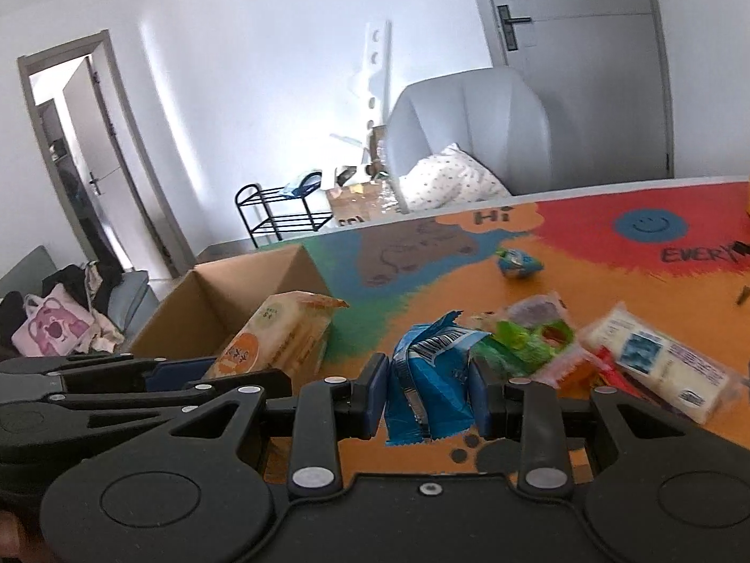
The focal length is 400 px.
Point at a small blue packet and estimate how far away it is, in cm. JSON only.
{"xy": [517, 262], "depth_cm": 39.9}
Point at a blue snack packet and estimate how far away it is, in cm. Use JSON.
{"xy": [431, 385], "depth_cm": 12.5}
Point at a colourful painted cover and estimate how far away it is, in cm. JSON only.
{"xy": [606, 258], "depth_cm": 41.0}
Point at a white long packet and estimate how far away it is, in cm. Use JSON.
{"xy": [664, 363], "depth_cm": 24.0}
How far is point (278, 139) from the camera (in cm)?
219.9
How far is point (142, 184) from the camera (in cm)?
232.4
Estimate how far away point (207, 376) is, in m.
0.171
